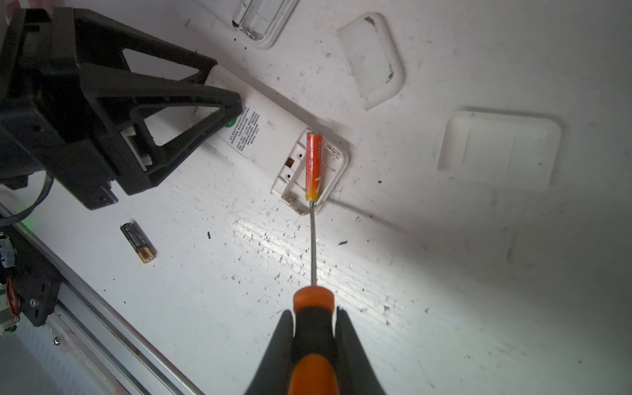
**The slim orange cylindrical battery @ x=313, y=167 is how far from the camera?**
about 5.8 inches

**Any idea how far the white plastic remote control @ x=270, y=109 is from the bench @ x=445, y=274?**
about 6.1 inches

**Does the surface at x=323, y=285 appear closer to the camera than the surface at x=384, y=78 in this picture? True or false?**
false

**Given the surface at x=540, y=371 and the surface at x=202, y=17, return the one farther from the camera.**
the surface at x=202, y=17

